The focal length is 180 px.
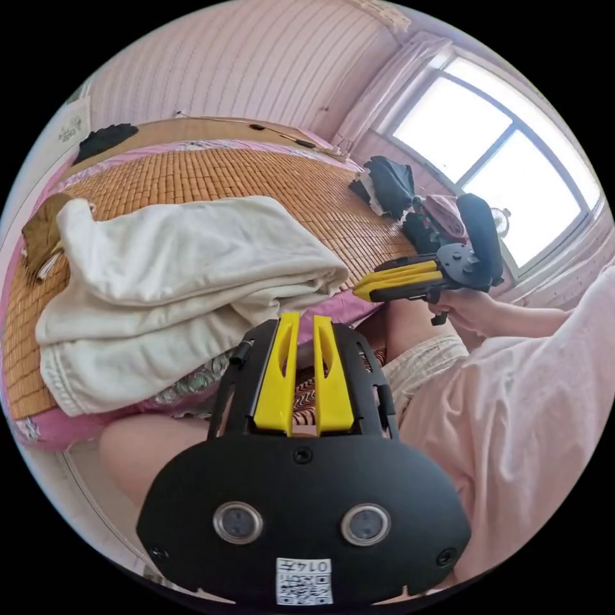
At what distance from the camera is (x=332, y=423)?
6.0cm

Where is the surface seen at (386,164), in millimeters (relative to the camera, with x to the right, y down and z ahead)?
(365, -698, 620)

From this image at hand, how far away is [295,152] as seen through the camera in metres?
0.822

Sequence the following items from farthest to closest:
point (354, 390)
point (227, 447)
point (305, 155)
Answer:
point (305, 155) > point (354, 390) > point (227, 447)

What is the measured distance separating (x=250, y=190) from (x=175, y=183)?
0.808ft

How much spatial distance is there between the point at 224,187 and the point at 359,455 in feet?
2.129

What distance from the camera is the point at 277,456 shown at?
45 millimetres

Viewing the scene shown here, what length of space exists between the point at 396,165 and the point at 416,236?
1.253ft

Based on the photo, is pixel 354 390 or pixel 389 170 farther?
pixel 389 170

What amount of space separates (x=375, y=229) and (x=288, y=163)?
0.531 m

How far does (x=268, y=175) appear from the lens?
567 millimetres

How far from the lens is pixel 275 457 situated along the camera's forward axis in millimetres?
45

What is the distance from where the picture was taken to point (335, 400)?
0.224 ft

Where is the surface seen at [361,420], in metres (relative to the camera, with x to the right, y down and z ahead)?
(0.020, 0.041, 0.060)

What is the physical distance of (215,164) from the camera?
48.0cm

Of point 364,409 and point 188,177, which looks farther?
point 188,177

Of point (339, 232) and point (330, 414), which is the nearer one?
point (330, 414)

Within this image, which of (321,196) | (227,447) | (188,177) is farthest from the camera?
(321,196)

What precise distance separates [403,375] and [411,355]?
0.046m

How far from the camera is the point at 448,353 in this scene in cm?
29.8

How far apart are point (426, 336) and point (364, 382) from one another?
1.242ft

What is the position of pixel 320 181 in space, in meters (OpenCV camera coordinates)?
(0.056, -0.619, 0.710)

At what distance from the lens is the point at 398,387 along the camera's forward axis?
301 millimetres
